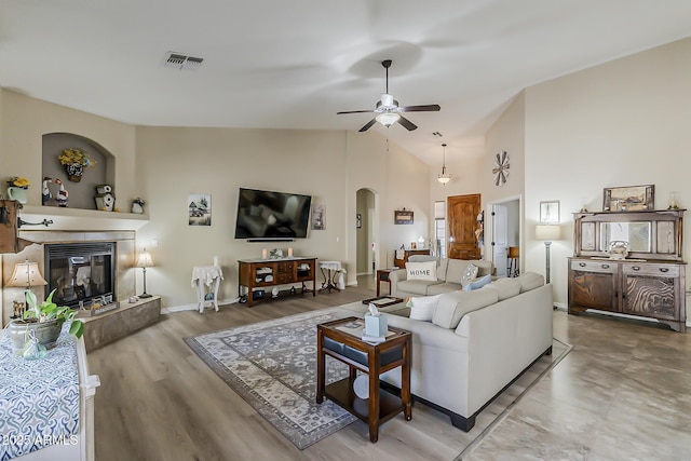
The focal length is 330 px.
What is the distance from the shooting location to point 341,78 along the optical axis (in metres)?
4.50

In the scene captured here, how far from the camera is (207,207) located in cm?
588

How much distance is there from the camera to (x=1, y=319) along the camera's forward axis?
11.6 ft

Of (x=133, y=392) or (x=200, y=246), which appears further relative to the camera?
(x=200, y=246)

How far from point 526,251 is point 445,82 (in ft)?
11.2

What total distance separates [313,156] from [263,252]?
2393 millimetres

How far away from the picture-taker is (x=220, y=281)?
19.8 feet

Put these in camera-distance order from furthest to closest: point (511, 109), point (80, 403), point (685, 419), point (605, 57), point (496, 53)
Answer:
point (511, 109) > point (605, 57) > point (496, 53) > point (685, 419) > point (80, 403)

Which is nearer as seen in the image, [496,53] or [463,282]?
[496,53]

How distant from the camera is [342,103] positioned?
554cm

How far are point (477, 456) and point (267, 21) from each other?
3.70m

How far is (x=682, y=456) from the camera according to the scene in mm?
2016

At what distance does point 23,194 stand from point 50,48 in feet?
5.17

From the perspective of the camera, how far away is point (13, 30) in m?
2.64

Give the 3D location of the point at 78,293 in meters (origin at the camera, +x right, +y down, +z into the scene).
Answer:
(-3.51, 0.82, 4.39)

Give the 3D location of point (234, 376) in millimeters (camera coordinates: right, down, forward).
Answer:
(-1032, 1359, 3117)

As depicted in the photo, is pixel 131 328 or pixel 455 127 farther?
pixel 455 127

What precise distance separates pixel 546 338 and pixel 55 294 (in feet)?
18.7

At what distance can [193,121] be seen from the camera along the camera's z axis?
17.7ft

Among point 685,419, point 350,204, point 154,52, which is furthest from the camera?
point 350,204

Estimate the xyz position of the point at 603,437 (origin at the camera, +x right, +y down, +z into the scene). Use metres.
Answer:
(1.70, 1.37, 2.21)

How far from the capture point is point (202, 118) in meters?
5.30

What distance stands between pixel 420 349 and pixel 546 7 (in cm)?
366
